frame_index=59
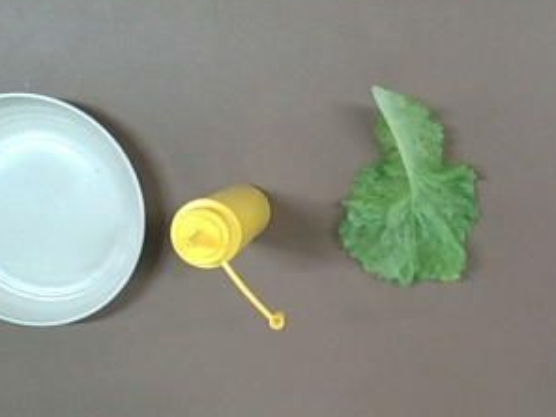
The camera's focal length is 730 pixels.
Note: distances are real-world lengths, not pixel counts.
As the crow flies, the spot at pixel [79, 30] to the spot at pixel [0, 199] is sixteen centimetres.
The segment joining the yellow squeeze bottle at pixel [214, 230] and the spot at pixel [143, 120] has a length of nineteen centimetres.
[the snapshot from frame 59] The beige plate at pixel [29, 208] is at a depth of sixty-eight centimetres.
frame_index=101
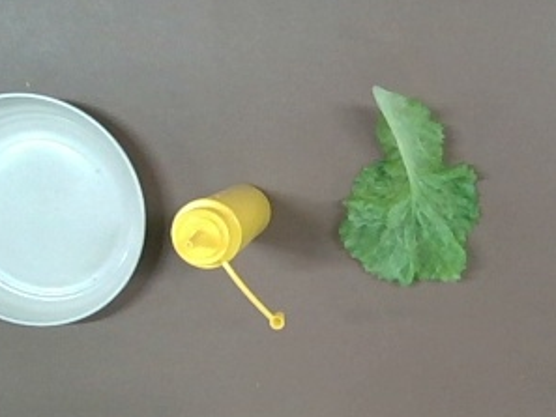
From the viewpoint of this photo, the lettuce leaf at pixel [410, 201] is fifty-nine centimetres away.
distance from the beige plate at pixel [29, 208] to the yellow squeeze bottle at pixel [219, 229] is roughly twenty-five centimetres
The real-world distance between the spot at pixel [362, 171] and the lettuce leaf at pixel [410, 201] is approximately five centimetres.
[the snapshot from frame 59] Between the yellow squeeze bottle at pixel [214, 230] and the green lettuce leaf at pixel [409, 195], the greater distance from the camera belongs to the green lettuce leaf.
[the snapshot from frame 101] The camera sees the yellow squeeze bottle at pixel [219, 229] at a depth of forty-nine centimetres.
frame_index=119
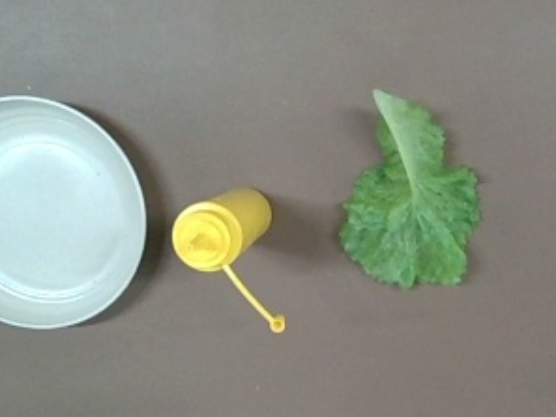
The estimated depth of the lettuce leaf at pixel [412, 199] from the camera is fifty-nine centimetres.
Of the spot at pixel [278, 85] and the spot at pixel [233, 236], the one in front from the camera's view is the spot at pixel [233, 236].
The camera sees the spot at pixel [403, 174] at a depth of sixty centimetres.
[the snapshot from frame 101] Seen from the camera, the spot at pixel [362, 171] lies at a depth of sixty-two centimetres.
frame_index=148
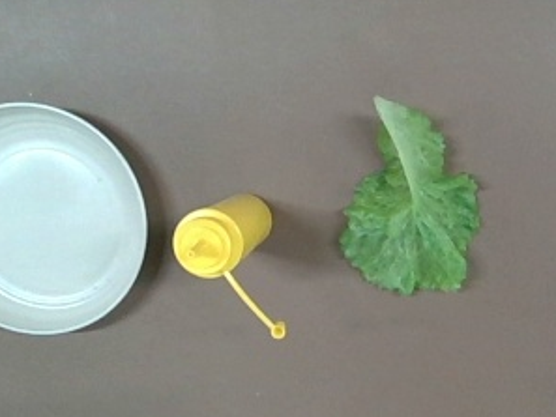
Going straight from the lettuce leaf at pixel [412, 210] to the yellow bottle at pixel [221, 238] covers eighteen centimetres.
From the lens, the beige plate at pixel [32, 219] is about sixty-eight centimetres away.
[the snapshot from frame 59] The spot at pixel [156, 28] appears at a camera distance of sixty-four centimetres.
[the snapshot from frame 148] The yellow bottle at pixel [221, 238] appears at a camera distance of fifty centimetres.
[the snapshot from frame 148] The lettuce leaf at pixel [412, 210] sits fifty-nine centimetres from the camera.
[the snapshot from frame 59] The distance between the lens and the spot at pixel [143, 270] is sixty-seven centimetres.
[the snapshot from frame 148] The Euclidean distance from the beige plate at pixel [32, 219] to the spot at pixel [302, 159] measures twenty-four centimetres.
